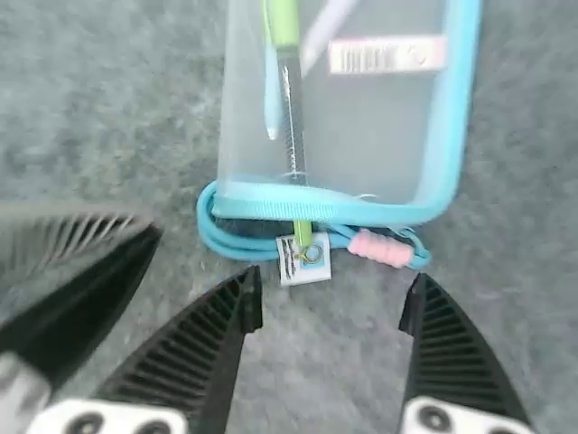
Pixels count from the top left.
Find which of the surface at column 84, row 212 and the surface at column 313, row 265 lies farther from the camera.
the surface at column 313, row 265
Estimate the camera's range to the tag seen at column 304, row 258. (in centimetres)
23.9cm
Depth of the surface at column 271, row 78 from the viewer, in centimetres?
22.5cm
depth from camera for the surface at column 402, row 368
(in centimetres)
25.4cm
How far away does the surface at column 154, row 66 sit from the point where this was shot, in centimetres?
22.0cm
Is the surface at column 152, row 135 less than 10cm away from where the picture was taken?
nope
